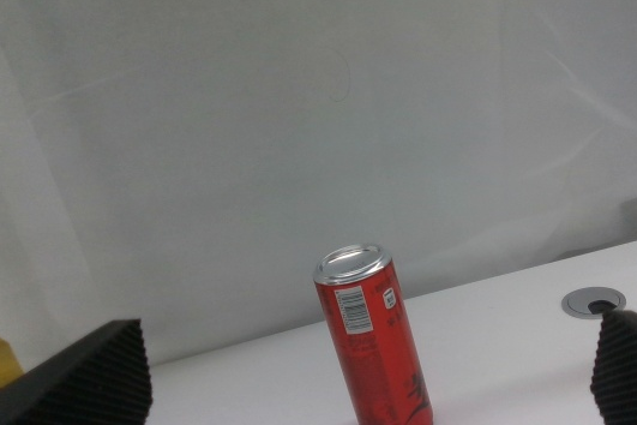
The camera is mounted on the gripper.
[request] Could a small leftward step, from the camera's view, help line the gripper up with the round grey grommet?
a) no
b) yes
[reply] a) no
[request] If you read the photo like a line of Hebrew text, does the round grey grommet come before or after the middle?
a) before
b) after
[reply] a) before
